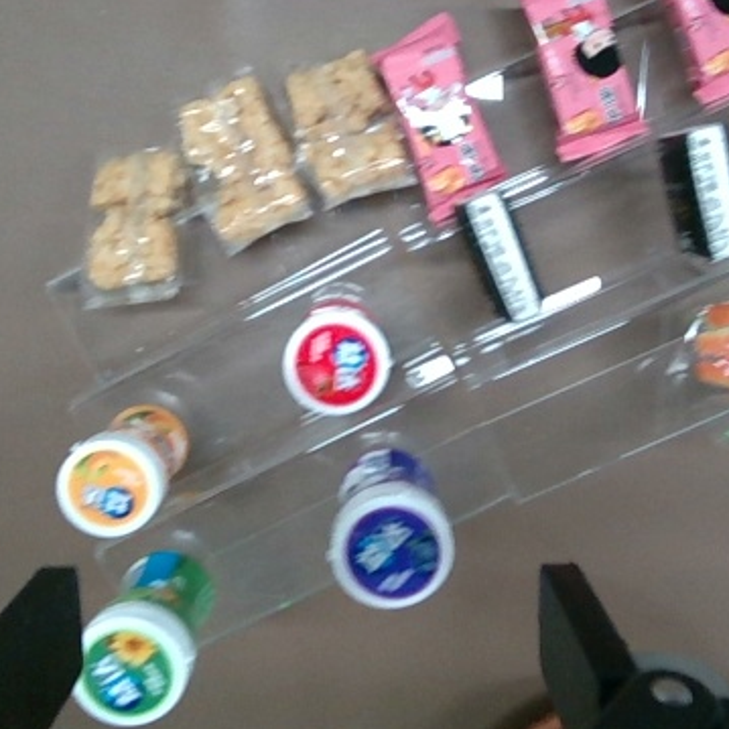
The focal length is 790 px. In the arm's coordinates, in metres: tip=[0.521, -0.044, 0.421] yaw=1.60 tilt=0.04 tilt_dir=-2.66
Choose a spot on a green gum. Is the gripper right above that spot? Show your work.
Green gum: pixel (135, 665)
Going straight down, the gripper lands at: (359, 359)
Gap right in the picture: about -0.106 m
Gap up in the picture: about -0.134 m
Picture right, in the arm's axes = (cos(yaw), sin(yaw)) = (cos(1.60), sin(1.60)) = (-0.029, 1.000)
Picture up, in the arm's axes = (-sin(yaw), cos(yaw)) = (-1.000, -0.029)
Move = gap right * picture right + gap up * picture up = -0.106 * (-0.029, 1.000) + (-0.134) * (-1.000, -0.029) = (0.137, -0.102) m
New position = tip + move = (0.521, -0.044) + (0.137, -0.102) = (0.658, -0.146) m
Distance to move = sqrt(0.137^2 + (-0.102)^2) = 0.171 m
Lined up (within 0.02 m)? 0.171 >= 0.02, so no
